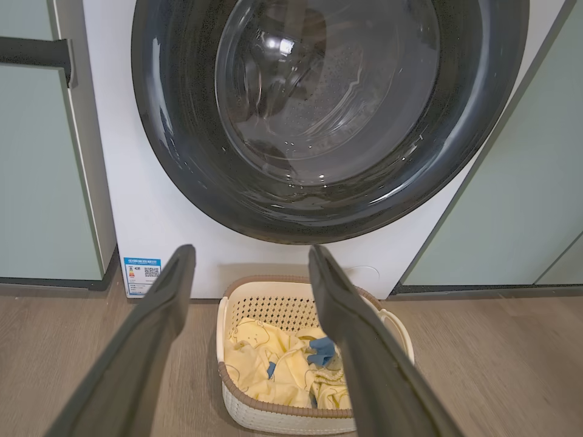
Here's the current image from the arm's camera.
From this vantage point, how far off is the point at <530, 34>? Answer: 41.1 centimetres.
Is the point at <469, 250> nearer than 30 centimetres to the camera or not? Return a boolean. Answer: False
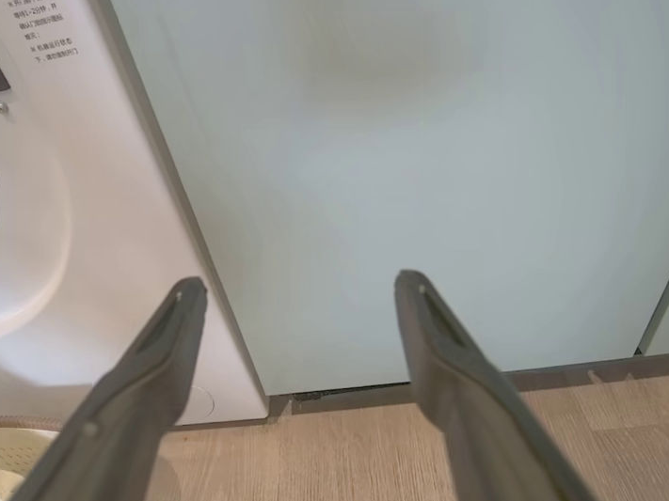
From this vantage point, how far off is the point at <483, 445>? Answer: 7.3 centimetres.
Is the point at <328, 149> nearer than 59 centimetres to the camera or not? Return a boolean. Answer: True
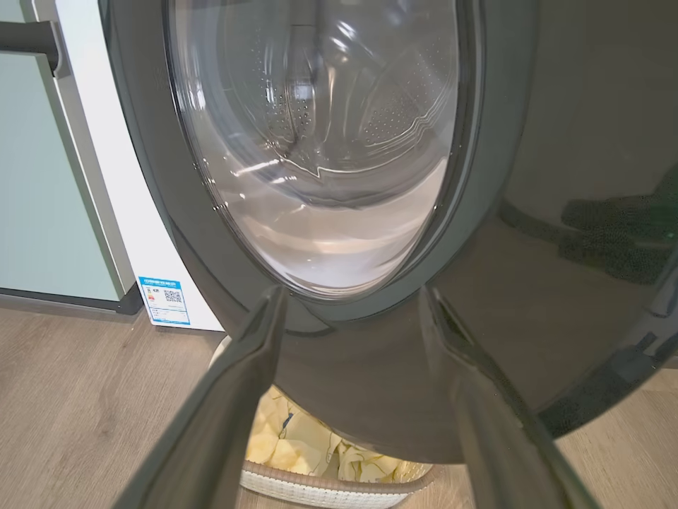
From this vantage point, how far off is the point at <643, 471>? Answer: 53.4 centimetres.
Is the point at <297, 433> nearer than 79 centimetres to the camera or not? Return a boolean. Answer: True
